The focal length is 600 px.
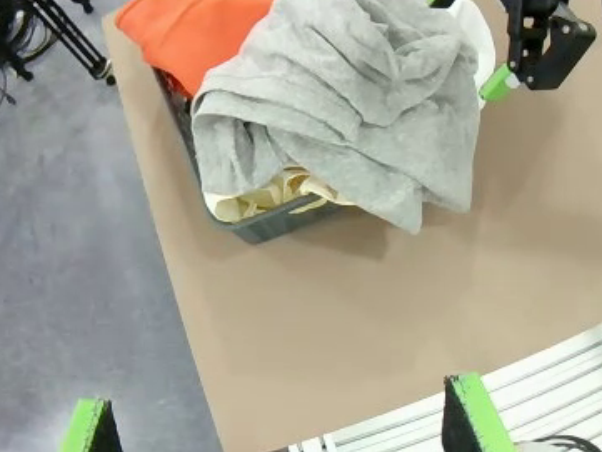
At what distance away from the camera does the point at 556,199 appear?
660 millimetres

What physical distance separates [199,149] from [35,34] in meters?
1.58

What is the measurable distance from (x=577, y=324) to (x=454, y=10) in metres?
0.36

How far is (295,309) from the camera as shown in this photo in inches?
25.79

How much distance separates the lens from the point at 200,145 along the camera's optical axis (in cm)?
53.2

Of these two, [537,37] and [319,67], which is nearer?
[537,37]

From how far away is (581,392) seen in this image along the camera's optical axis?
0.74 meters

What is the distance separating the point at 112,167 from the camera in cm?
165.2

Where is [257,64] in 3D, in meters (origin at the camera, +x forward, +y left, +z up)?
(0.494, 0.035, 0.136)

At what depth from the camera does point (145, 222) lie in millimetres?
1606

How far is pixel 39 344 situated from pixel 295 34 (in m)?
1.39

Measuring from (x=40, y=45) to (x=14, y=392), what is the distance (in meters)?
1.09

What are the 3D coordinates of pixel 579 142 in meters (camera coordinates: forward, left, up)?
(0.672, -0.337, 0.098)

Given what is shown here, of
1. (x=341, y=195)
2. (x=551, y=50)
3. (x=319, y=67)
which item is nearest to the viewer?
(x=551, y=50)

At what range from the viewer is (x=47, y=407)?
59.49 inches

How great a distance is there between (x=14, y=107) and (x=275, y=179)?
1.51m

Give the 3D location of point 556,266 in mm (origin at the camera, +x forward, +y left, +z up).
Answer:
(643, -289, -46)

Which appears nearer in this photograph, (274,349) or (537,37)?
(537,37)

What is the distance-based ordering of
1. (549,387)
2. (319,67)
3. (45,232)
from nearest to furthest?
(319,67) → (549,387) → (45,232)

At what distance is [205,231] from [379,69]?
0.979 ft

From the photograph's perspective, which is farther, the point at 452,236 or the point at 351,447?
the point at 351,447

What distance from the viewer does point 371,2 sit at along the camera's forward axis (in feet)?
1.67

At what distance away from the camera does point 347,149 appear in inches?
20.13
